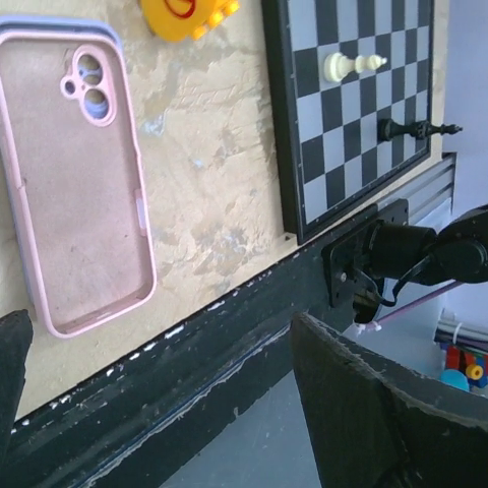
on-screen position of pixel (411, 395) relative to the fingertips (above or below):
below
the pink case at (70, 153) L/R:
left
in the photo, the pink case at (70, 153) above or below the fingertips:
above
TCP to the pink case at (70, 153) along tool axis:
11.0 centimetres
